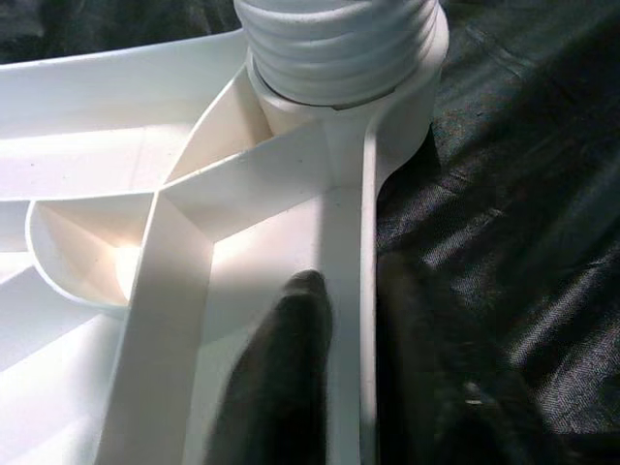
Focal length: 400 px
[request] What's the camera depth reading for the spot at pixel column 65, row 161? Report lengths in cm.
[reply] 18.9
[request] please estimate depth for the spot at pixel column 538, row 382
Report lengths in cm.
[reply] 9.6
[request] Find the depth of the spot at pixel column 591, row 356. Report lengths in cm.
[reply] 9.7
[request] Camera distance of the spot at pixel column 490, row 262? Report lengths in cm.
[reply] 11.3
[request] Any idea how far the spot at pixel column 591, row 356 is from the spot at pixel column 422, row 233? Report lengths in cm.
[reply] 5.2
